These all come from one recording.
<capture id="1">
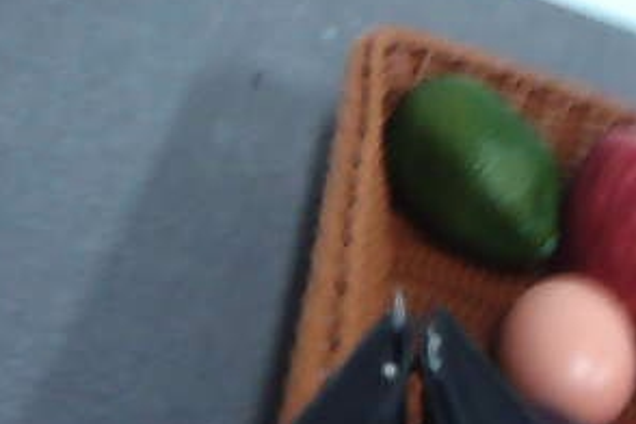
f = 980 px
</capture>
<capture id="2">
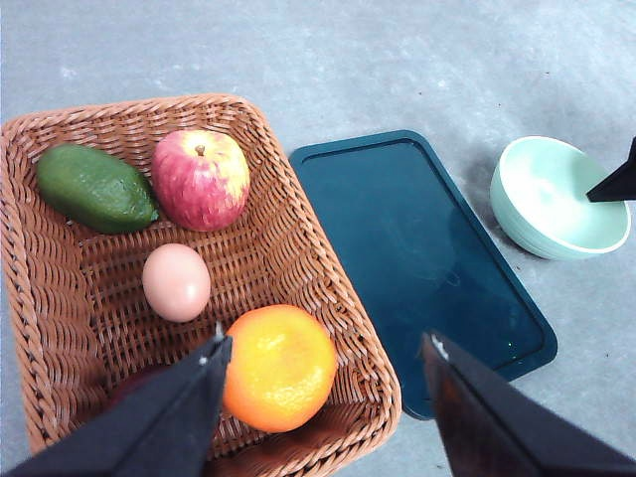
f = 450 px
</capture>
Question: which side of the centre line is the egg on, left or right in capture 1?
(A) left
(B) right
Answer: (B) right

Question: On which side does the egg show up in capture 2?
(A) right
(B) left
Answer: (B) left

